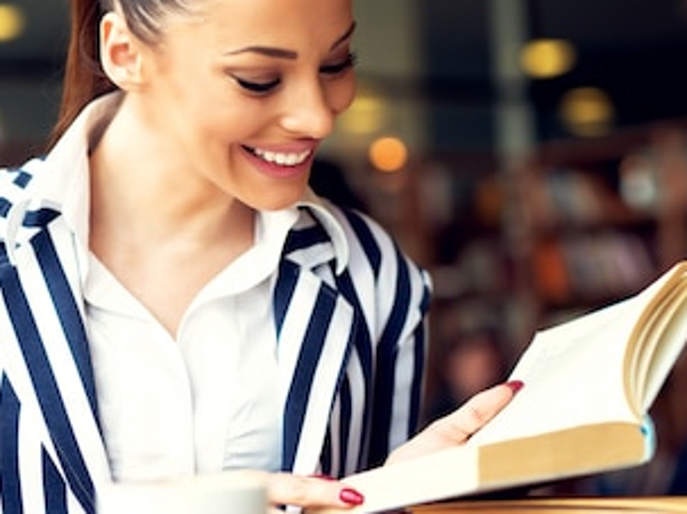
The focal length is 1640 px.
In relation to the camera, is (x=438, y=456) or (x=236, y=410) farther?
(x=236, y=410)

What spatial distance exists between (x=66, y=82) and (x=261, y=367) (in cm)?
44

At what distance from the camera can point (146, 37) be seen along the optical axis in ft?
5.35

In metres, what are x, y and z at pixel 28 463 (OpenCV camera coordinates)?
(-0.30, 0.20, 1.56)

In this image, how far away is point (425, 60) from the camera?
966 centimetres

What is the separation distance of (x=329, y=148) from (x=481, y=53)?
1187 mm

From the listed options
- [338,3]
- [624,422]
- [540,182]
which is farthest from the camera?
[540,182]

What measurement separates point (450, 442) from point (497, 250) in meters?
7.67

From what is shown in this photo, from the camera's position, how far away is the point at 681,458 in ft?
10.9

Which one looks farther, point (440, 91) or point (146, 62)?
point (440, 91)

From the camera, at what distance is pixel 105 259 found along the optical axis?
5.55 ft

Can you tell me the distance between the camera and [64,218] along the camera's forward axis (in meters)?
1.64

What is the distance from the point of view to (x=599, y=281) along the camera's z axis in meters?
8.41

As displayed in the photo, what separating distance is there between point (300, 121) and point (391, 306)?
0.34 m

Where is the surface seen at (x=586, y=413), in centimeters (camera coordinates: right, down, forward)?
(17, 11, 115)

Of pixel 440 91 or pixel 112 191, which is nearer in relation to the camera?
pixel 112 191

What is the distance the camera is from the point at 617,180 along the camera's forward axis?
851 cm

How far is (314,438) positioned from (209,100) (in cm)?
35

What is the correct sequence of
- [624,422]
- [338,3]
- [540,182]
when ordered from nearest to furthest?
[624,422] < [338,3] < [540,182]

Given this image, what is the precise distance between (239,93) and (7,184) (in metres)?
0.30

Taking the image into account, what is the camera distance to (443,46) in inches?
382

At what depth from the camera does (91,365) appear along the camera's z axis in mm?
1581

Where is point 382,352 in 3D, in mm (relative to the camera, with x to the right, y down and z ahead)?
(41, 103, 1785)
